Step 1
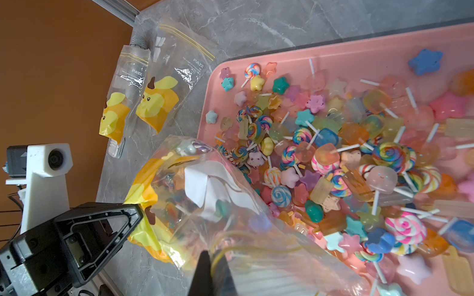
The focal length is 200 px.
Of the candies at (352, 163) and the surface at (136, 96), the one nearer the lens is the candies at (352, 163).
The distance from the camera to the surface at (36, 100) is 46.6 cm.
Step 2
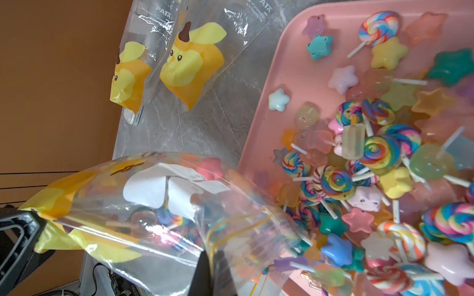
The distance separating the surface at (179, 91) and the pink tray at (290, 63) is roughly 14.4 cm.
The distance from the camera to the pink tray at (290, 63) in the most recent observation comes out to 23.8 cm.
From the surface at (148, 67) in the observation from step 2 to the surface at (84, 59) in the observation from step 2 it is 25.9 cm.
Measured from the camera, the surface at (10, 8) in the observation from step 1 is 40.7 cm away.
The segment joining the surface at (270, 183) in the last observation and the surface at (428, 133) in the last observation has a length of 13.6 cm.
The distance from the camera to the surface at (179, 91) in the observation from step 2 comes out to 27.2 cm.
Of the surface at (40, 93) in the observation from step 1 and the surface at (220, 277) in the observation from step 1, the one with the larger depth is the surface at (40, 93) in the observation from step 1.
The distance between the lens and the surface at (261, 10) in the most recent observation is 25.3 cm.
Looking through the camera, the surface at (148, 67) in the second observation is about 29.9 cm away.
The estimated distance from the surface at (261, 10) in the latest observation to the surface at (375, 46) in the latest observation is 13.3 cm.
